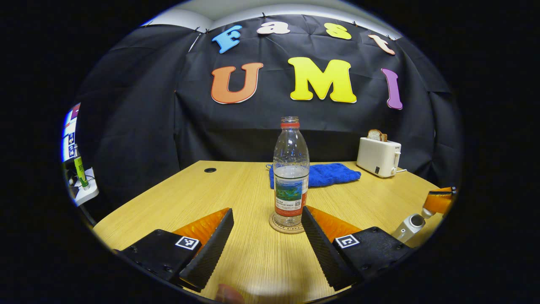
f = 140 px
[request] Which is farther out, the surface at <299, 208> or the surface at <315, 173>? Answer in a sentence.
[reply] The surface at <315, 173> is farther.
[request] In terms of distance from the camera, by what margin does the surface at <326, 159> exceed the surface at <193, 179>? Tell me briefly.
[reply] 0.167 m, approximately.
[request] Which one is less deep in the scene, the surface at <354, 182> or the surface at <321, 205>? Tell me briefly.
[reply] the surface at <321, 205>
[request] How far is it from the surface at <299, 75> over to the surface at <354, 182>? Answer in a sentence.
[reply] My estimate is 0.549 m.
